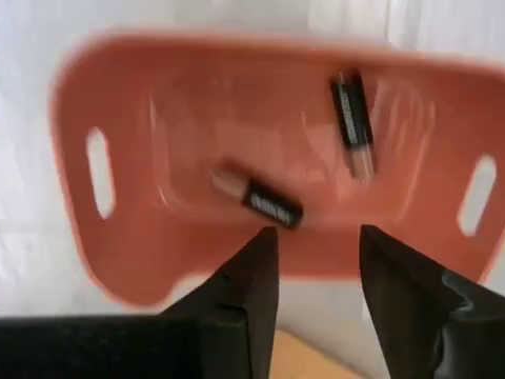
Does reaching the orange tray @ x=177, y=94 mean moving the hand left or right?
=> left
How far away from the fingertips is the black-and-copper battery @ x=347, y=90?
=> ~6.9 cm
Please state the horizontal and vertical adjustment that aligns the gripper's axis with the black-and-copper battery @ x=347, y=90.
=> 1.4 cm right, 4.4 cm up
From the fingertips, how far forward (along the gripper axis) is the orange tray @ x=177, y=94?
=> ~5.4 cm
